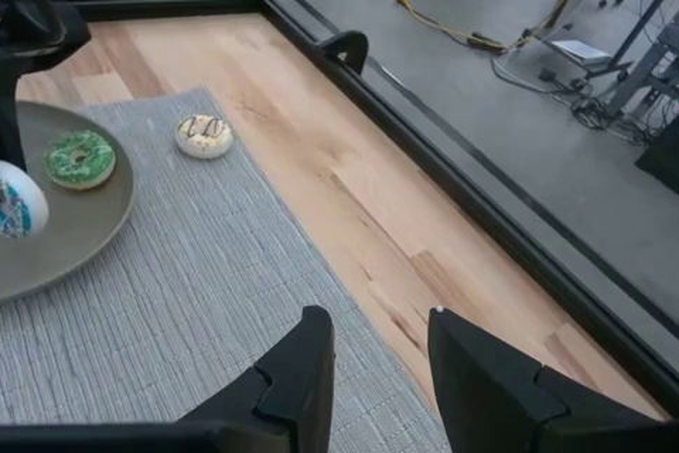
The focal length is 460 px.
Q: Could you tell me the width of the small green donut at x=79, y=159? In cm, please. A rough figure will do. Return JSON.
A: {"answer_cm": 5}
